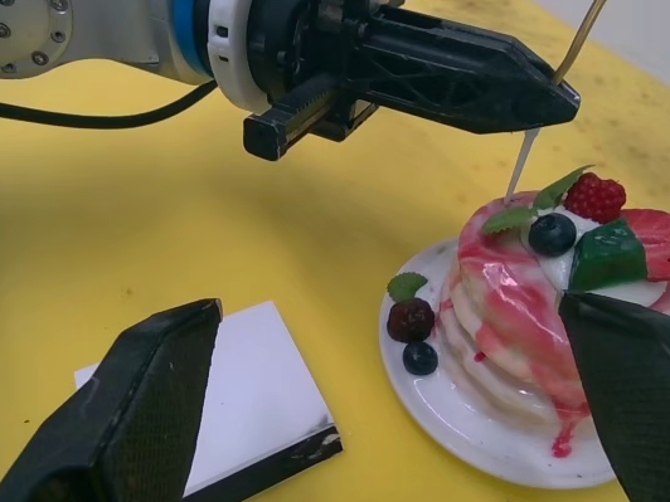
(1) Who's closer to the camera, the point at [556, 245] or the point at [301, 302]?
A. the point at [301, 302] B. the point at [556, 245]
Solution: B. the point at [556, 245]
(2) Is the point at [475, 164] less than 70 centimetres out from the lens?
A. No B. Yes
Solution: B. Yes
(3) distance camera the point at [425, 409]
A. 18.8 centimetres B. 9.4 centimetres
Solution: A. 18.8 centimetres
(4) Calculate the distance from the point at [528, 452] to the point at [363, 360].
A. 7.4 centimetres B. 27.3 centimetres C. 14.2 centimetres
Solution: A. 7.4 centimetres
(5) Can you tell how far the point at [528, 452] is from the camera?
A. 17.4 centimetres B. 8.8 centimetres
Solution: A. 17.4 centimetres
